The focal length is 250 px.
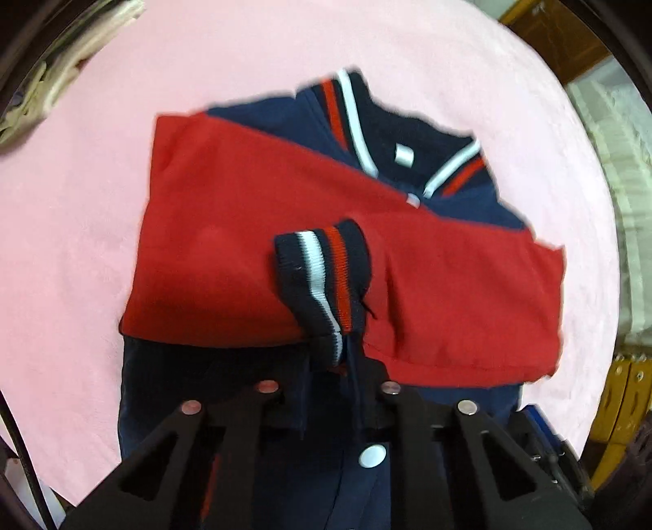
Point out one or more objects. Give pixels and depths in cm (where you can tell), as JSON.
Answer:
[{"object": "pink bedspread", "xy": [82, 245]}, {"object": "navy jacket", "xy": [285, 122], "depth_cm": 12.8}]

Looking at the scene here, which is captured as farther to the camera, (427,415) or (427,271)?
(427,271)

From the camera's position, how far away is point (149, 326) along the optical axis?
0.094 m

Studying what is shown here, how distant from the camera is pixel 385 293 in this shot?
12.3cm

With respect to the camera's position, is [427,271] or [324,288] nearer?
[324,288]

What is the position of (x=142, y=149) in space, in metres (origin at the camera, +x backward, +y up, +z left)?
(-0.112, 0.080, 0.114)

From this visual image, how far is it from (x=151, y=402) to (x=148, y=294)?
53 mm

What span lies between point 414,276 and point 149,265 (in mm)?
131

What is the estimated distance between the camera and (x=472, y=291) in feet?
0.448

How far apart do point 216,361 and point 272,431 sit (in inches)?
2.15

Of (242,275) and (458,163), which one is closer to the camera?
(242,275)

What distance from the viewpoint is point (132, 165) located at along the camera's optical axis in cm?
10.9

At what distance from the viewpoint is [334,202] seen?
12.8cm

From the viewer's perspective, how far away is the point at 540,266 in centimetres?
15.3

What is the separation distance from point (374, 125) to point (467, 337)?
14.4 centimetres

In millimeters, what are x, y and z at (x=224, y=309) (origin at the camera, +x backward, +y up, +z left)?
(-98, -14, 42)

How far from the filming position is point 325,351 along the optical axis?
10.4 centimetres

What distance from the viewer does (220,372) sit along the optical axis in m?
0.101
